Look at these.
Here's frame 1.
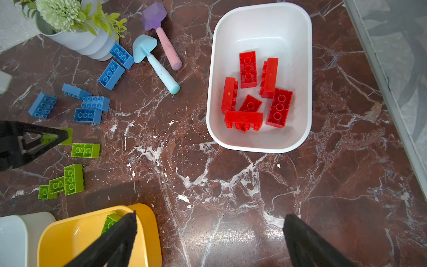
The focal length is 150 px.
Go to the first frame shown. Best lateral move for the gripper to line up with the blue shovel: left.
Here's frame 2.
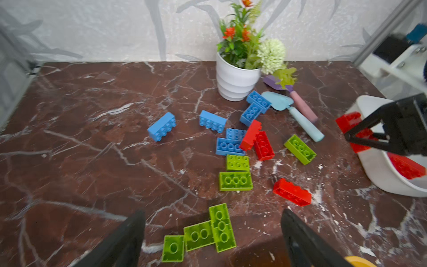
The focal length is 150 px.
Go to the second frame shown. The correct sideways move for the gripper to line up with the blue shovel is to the right.
